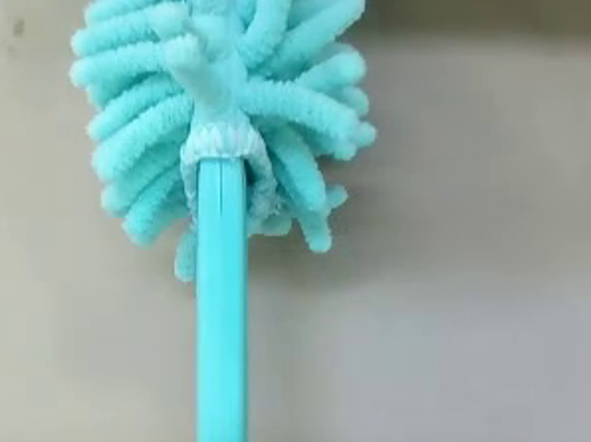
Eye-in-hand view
- range to the point at (191, 2) (cm): 14.1
- range to the point at (14, 94) (cm): 28.6
- range to the point at (238, 197) (cm): 13.8
